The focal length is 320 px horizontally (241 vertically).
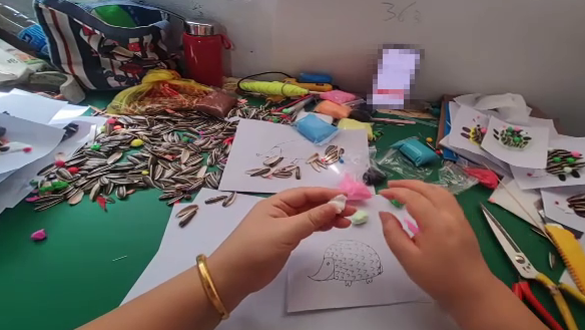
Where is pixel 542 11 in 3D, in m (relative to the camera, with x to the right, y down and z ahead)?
(0.408, -0.327, 0.400)

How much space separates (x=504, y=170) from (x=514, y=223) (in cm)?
11.2

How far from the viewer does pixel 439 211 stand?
30.7cm

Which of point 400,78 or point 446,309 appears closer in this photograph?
point 446,309

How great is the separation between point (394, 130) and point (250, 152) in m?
0.26

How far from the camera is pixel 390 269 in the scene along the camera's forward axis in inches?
15.65

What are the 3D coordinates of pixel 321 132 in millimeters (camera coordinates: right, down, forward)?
(47, -71, 521)

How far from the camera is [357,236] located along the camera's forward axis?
0.43 meters

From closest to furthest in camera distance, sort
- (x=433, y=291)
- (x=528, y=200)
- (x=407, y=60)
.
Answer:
1. (x=433, y=291)
2. (x=528, y=200)
3. (x=407, y=60)

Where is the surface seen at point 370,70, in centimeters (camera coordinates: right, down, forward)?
(15.2, -25.0, 59.1)

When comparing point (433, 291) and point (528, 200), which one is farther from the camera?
point (528, 200)

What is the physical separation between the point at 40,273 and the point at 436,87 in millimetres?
658

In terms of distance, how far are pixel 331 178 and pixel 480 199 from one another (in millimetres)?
227

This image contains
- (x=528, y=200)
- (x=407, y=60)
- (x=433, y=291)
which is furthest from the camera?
(x=407, y=60)

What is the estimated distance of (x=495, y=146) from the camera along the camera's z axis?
49.5cm

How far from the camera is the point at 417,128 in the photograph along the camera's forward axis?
0.58 metres

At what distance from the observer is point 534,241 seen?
424 millimetres

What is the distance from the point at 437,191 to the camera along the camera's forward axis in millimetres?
332

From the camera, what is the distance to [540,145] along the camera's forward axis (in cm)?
47.0

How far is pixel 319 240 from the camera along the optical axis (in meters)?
0.42

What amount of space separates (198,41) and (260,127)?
0.765ft

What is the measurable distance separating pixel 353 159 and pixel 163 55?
42.3 cm

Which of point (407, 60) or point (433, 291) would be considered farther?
point (407, 60)
